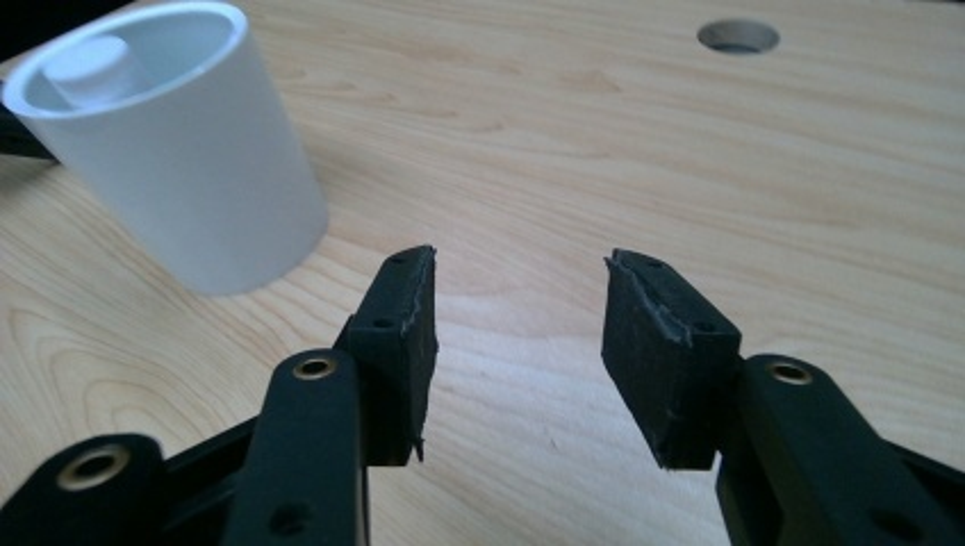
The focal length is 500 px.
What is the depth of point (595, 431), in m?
0.168
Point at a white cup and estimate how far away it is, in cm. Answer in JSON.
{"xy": [142, 96], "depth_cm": 15.7}
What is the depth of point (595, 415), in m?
0.171
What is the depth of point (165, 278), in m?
0.239
